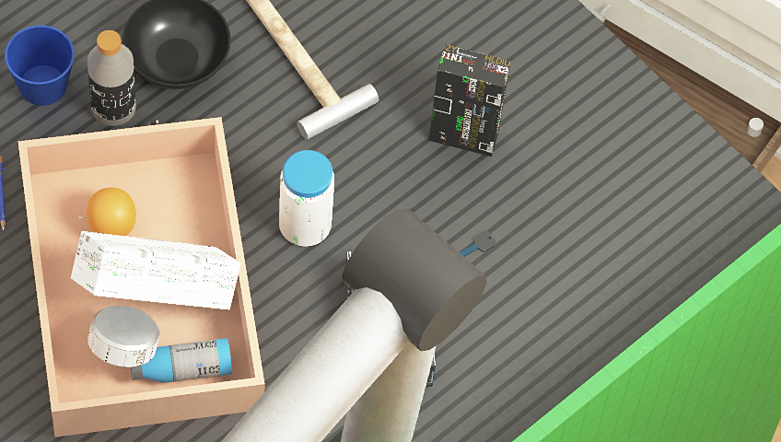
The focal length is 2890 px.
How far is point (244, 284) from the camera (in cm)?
358.6
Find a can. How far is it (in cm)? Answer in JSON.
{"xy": [123, 336], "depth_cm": 352.9}
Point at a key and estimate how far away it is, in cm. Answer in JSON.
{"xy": [481, 243], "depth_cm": 371.1}
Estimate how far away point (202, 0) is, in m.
3.81
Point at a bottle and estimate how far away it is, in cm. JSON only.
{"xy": [111, 80], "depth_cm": 366.9}
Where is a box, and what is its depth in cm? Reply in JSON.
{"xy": [469, 99], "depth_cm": 366.7}
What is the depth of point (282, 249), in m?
3.70
